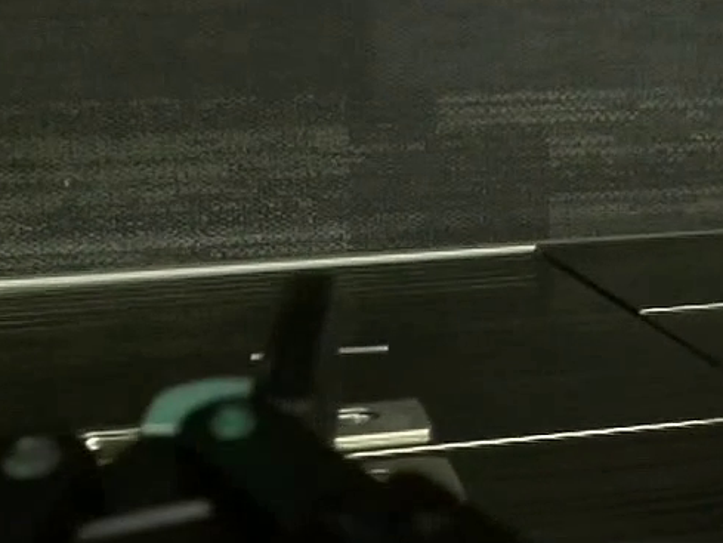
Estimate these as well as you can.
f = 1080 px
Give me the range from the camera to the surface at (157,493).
Approximately 112 mm.
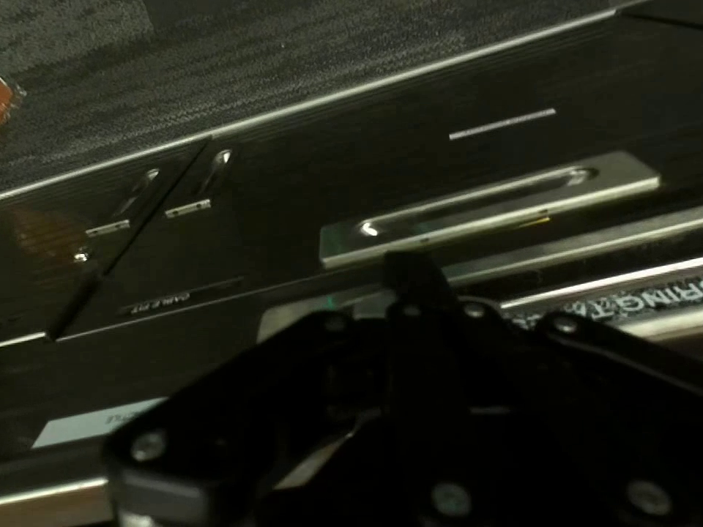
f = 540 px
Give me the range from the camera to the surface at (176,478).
Approximately 79 mm.
